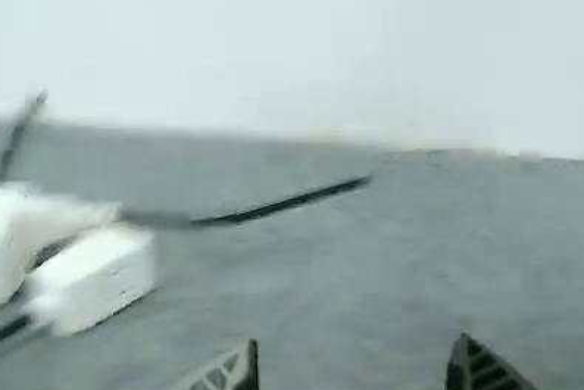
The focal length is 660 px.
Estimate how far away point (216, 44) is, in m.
0.427
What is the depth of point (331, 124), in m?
0.483
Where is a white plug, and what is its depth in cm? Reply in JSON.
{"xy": [103, 273], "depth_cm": 28.1}
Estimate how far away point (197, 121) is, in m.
0.456
